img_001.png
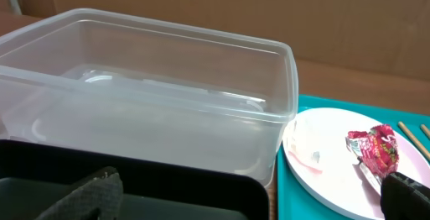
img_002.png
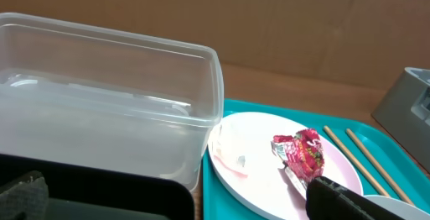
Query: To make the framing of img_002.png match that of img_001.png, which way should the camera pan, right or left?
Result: left
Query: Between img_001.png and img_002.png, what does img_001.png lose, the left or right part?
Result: right
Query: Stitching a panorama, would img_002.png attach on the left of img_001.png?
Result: no
